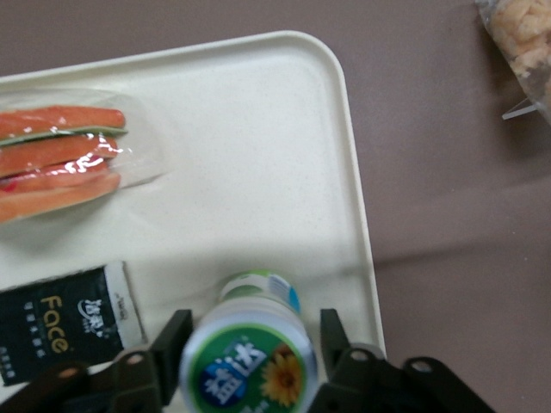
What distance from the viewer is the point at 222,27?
0.21m

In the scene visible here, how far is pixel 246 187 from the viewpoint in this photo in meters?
0.21

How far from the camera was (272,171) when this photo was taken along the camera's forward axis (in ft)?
0.68

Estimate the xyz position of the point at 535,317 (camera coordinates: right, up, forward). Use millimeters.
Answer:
(163, -70, 208)

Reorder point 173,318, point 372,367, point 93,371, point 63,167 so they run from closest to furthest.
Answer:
point 372,367 < point 173,318 < point 63,167 < point 93,371

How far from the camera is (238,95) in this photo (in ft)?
0.67

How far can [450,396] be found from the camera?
0.09 m

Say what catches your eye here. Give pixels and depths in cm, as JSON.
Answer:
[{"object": "green gum", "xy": [251, 366], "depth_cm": 12.8}, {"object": "cream tray", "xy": [284, 128], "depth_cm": 20.6}]

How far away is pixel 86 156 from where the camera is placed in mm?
181

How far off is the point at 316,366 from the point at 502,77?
0.20 meters

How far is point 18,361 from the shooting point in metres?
0.18

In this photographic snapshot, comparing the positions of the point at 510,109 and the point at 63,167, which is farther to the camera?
the point at 510,109

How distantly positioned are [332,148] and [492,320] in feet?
0.49

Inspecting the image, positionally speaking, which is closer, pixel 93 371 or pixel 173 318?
pixel 173 318

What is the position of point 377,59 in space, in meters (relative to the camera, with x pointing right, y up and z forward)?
(0.061, 0.092, 0.205)

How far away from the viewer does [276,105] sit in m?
0.20

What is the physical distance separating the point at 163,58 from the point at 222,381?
18.1cm

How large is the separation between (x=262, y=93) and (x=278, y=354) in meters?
0.15
